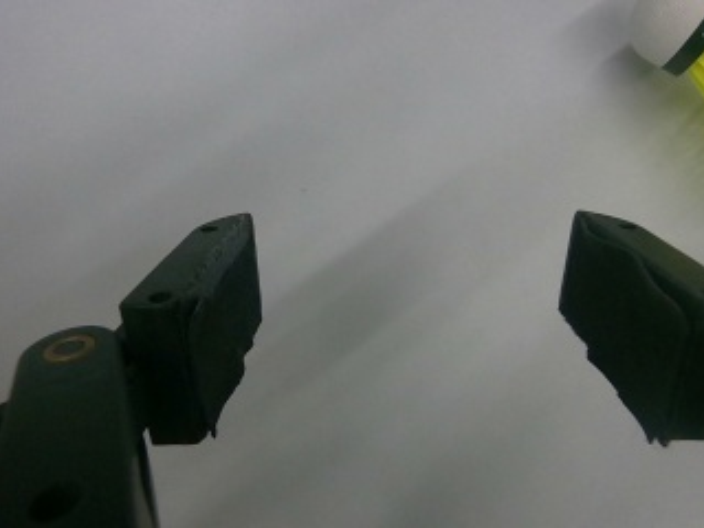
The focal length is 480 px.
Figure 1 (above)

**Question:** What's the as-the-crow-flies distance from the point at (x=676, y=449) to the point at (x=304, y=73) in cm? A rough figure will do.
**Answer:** Looks like 18 centimetres.

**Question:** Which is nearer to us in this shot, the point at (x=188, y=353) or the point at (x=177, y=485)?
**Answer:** The point at (x=188, y=353) is in front.

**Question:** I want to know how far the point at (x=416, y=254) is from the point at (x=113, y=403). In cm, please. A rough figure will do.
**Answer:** Approximately 11 centimetres.

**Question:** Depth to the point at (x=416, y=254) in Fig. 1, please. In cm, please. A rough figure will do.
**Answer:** 16 centimetres, roughly.

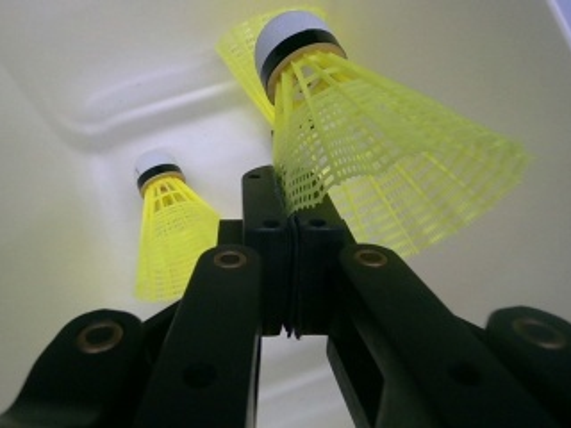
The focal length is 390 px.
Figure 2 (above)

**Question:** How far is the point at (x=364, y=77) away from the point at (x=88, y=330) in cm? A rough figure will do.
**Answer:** Just about 8 centimetres.

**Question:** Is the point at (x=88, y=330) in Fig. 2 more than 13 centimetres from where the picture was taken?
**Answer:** no

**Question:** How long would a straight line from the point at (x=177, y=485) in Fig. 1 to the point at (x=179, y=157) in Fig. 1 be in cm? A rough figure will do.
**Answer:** Approximately 10 centimetres.

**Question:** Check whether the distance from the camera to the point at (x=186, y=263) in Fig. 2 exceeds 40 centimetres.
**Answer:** no

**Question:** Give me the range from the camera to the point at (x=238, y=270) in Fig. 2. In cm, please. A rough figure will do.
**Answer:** The point at (x=238, y=270) in Fig. 2 sits about 8 centimetres away.

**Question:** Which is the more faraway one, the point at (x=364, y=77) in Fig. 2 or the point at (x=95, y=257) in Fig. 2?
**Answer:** The point at (x=95, y=257) in Fig. 2, it's more distant.

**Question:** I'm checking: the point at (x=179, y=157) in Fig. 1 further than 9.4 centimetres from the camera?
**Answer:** yes

